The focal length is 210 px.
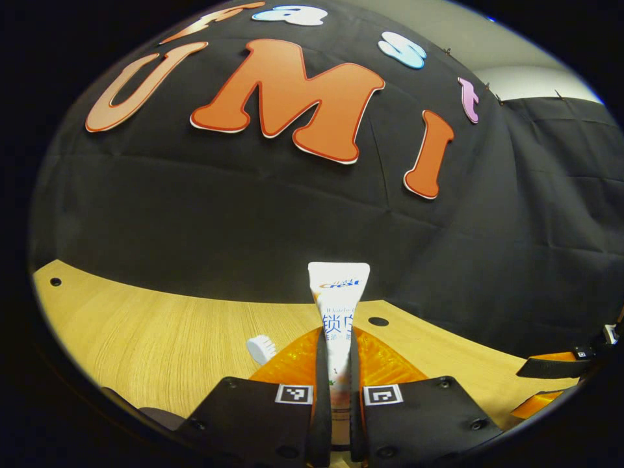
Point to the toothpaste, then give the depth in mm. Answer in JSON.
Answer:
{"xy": [338, 305], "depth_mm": 126}

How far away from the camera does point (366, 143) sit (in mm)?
443

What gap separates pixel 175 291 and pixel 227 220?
23.1 centimetres

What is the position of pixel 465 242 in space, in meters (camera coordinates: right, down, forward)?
(0.569, 0.031, 0.626)

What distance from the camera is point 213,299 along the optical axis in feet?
1.443

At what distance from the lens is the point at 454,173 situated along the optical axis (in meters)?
0.577

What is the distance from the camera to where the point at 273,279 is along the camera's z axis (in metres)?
0.474

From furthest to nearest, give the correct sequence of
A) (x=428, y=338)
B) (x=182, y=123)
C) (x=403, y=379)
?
(x=428, y=338), (x=182, y=123), (x=403, y=379)

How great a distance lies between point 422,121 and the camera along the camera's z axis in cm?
48.1

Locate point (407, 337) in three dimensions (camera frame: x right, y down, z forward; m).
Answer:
(0.223, 0.283, 0.405)

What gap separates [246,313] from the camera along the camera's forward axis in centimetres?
42.0

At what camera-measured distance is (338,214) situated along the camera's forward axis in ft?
1.559

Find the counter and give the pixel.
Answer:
(168, 331)

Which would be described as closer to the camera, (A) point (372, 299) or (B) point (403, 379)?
(B) point (403, 379)

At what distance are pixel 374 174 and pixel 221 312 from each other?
1.671 feet

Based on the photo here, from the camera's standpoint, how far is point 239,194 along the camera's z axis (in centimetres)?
39.2

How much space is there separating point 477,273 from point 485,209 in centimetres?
29.5

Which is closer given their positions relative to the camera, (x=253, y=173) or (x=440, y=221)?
(x=253, y=173)

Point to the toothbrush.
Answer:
[261,349]

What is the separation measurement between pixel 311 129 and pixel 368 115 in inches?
6.34
